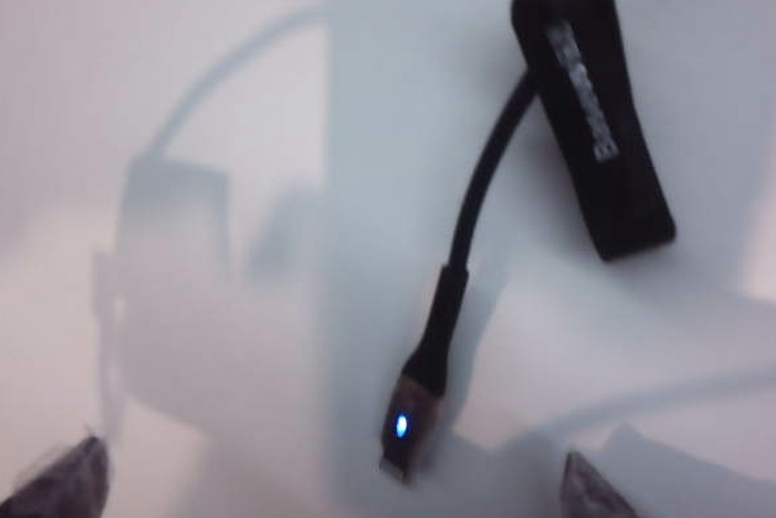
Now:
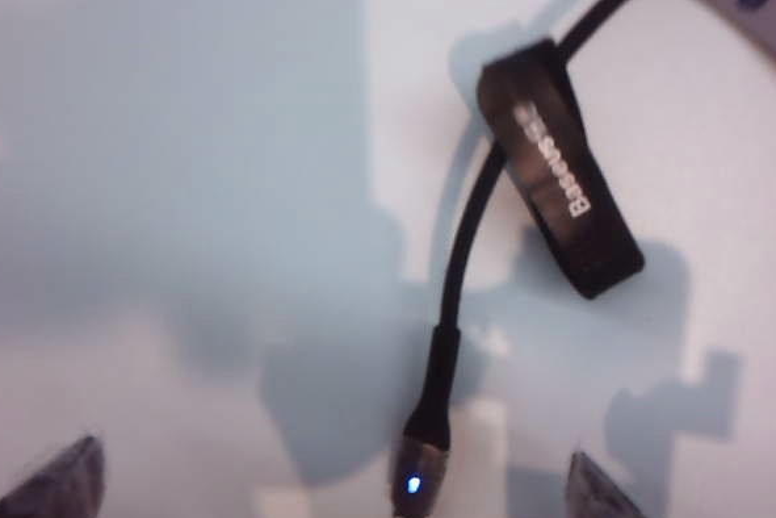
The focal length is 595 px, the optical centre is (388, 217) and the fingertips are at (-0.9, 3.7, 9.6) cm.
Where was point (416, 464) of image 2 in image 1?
[407, 403]
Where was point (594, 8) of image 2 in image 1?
out of view
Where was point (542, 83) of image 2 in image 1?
[582, 2]
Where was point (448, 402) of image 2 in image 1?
[448, 348]
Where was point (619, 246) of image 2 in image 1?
[647, 204]
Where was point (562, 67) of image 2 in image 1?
out of view
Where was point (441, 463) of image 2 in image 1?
[433, 409]
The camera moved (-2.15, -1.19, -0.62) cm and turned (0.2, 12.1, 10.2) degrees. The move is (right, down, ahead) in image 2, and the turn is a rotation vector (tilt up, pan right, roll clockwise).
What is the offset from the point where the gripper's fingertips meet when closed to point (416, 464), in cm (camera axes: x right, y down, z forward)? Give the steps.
Same point in image 1: (407, 403)
Lens distortion: small
Without the rotation = (407, 403) rotated by (-0.2, -12.1, -10.2) degrees = (314, 412)
Shift in x = 314 - 416 = -102 px
Pixels from centre = 314 - 388 = -74 px
Depth = (focal length × move right - pixels from centre × move ahead) / shift = (595 × (-2.15) - (-74) × (-0.62)) / (-102) = (-1279.25 - 45.88) / (-102) = -1325.13 / (-102) = 13.0 cm
Right of the camera = (x - centre x) × depth / focal length = (416 - 388) × 13.0 / 595 = 0.6 cm
Down from the camera = (y - centre y) × depth / focal length = (464 - 217) × 13.0 / 595 = 5.4 cm
From the fingertips = (right, down, depth) - fingertips = (0.6, 5.4, 13.0) - (-0.9, 3.7, 9.6) = (1.5, 1.7, 3.4) cm
If I closed now, would that point be between the fingertips? no
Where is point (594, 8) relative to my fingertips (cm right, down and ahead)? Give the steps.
Same point in image 1: out of view, so can't triangulate
Depth by eye ≈ 11.0 cm
Right of the camera = (x - centre x) × depth / focal length = (594 - 388) × 11.0 / 595 = 3.8 cm
Down from the camera = (y - centre y) × depth / focal length = (8 - 217) × 11.0 / 595 = -3.9 cm
From the fingertips = (right, down, depth) - fingertips = (3.8, -3.9, 11.0) - (-0.9, 3.7, 9.6) = (4.7, -7.6, 1.4) cm
If I closed now, would that point be between the fingertips? no
